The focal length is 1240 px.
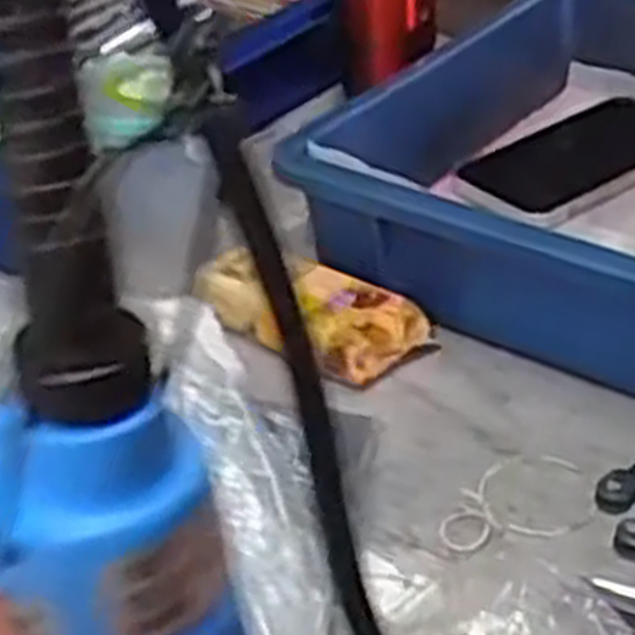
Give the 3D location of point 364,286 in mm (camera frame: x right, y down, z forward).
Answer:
(22, -15, 576)

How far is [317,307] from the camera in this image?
564mm

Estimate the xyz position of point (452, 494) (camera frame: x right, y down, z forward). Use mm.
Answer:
(54, 70, 495)

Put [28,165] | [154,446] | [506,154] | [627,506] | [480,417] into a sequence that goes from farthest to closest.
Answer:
1. [506,154]
2. [480,417]
3. [627,506]
4. [154,446]
5. [28,165]

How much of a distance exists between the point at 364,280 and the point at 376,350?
0.048 m

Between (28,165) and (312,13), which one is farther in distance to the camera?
(312,13)

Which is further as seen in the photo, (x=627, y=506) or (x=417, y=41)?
(x=417, y=41)

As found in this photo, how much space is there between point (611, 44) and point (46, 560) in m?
0.651

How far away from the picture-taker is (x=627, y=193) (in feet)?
2.174

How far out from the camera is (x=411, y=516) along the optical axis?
0.489 meters

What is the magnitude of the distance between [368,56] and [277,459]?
39.9 cm

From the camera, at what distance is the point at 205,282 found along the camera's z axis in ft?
1.939

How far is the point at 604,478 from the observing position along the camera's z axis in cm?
48.6

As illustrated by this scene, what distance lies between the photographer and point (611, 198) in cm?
66.0

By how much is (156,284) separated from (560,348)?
20.5cm

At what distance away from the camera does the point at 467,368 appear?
0.562 metres

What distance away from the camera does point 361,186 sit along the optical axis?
0.558 meters

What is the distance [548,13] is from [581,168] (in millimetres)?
111

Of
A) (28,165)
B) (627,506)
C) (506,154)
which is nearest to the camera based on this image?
(28,165)

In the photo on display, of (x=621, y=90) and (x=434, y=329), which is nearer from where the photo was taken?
(x=434, y=329)

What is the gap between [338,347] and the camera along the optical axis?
54.5cm

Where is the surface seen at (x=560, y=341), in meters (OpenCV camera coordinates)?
(0.107, 0.011, 0.542)

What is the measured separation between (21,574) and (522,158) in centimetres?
57.7
